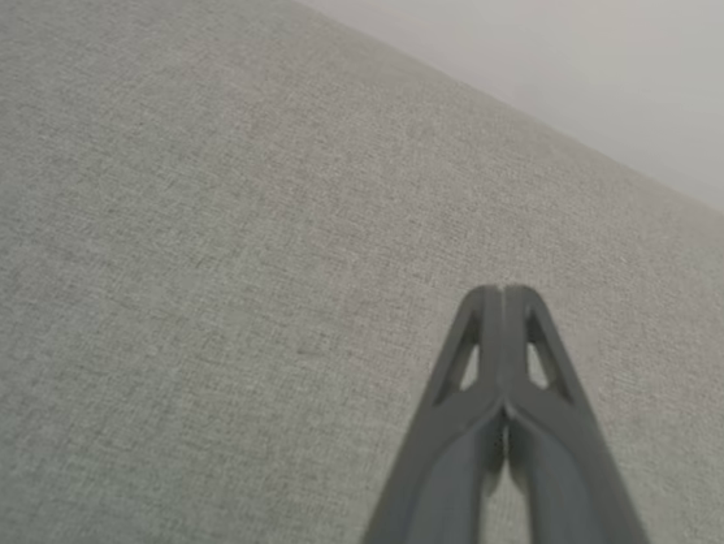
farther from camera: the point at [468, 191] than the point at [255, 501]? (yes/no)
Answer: Yes
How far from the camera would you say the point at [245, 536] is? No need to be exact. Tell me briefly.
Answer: 7 in from the camera.
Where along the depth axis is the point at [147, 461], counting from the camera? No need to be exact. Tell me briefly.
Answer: 8 in, roughly.
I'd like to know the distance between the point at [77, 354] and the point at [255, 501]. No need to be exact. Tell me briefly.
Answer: Estimated: 3 in.
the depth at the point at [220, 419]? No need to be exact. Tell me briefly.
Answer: Around 8 in.
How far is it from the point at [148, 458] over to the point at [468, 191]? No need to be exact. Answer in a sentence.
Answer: They're about 7 in apart.
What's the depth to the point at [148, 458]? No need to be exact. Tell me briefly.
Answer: 8 in, roughly.
